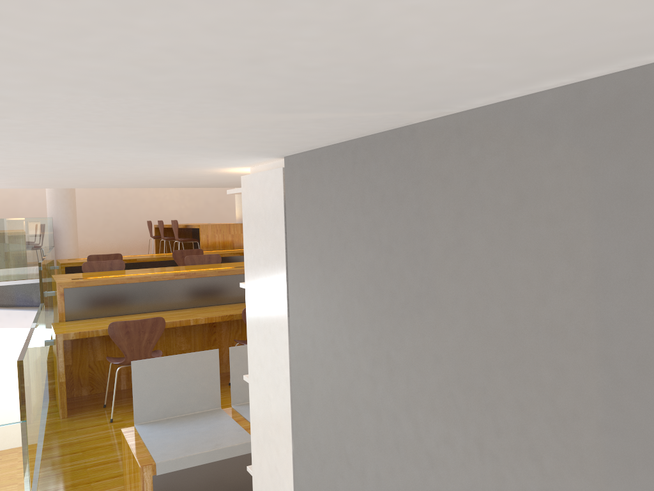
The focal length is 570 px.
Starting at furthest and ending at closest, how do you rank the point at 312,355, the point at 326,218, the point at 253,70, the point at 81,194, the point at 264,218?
the point at 81,194, the point at 264,218, the point at 312,355, the point at 326,218, the point at 253,70

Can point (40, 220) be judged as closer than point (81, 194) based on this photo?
Yes

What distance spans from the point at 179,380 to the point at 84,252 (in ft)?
28.7

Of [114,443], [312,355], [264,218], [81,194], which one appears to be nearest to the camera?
[312,355]

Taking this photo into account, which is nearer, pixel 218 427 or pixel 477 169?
pixel 477 169

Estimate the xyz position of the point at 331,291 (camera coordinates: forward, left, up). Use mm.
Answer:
(1395, -10, -113)

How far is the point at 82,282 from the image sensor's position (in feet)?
14.8

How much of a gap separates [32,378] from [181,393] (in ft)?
2.60

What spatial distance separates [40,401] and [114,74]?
3424mm

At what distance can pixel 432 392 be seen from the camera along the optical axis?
107cm

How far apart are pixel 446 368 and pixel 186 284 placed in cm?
417

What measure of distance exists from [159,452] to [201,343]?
96.7 inches

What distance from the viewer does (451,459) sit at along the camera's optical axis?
103cm

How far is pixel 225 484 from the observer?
3106mm

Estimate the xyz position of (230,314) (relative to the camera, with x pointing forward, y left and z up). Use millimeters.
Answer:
(4588, 784, -556)

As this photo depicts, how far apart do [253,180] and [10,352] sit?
10.3m

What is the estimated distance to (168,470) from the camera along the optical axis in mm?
2461

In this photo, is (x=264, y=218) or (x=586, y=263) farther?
(x=264, y=218)

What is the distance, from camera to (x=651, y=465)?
0.70 meters

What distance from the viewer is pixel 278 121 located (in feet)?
3.30

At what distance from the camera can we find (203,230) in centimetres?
820

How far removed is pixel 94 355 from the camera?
4552 millimetres

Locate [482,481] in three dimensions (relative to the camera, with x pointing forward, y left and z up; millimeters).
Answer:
(959, -263, -400)
